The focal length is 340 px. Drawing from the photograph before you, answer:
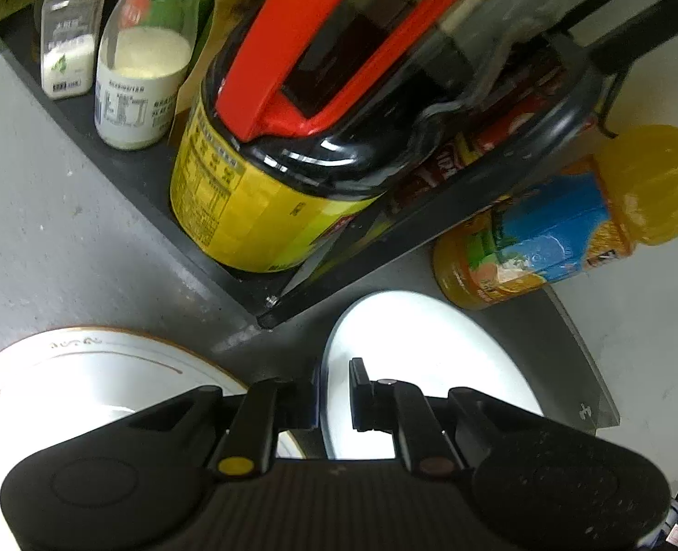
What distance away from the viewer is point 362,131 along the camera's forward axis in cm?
10.7

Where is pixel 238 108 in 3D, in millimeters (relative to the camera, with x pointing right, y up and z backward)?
(-31, 52, -95)

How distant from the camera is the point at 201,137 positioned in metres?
0.112

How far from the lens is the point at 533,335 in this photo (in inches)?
14.00

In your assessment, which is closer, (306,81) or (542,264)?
(306,81)

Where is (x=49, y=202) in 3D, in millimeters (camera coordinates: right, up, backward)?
(-168, 43, -142)

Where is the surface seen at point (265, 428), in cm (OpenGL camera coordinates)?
(-1.7, -3.5, -7.2)

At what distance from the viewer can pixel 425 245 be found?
294 millimetres

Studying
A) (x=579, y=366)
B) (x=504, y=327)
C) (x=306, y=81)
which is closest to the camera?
(x=306, y=81)

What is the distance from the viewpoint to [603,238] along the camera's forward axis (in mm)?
170

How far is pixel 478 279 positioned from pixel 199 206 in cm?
20.8

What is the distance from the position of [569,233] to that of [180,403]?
0.751ft

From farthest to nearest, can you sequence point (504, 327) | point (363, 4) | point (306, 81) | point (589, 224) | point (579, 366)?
point (579, 366), point (504, 327), point (589, 224), point (306, 81), point (363, 4)

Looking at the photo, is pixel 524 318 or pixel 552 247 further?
pixel 524 318

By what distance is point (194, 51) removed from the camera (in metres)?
0.139

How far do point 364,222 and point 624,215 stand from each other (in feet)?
0.542

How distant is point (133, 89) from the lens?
0.130 m

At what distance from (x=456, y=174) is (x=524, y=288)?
20.0cm

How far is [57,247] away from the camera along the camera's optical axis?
14.0cm

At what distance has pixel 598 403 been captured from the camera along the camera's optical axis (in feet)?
1.266

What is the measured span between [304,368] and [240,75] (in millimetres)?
163

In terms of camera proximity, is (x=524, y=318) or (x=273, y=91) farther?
(x=524, y=318)

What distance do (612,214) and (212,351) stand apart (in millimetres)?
251
